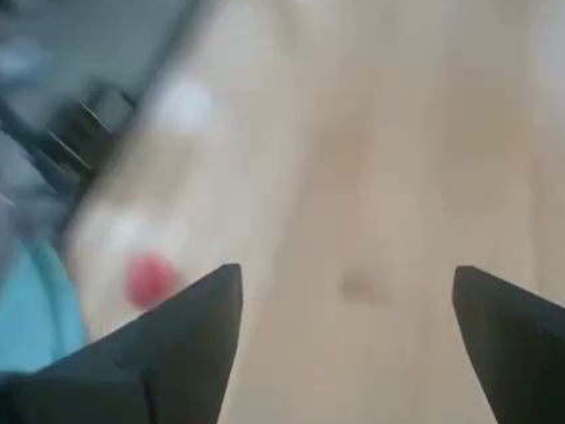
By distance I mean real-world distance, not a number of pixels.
line length pixel (491, 320) to pixel (311, 376)	0.146 m
pixel (169, 133) depth (from camera)	0.421 m
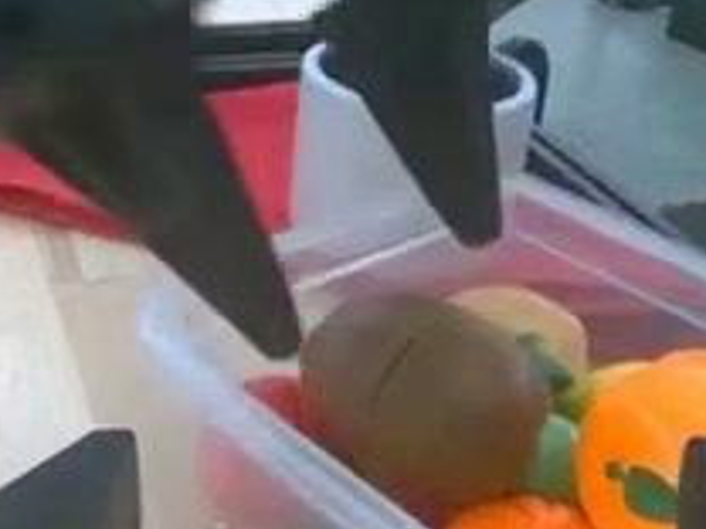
line length pixel (700, 127) to pixel (347, 340)	2.806 m
pixel (612, 18) depth (from camera)	3.660 m
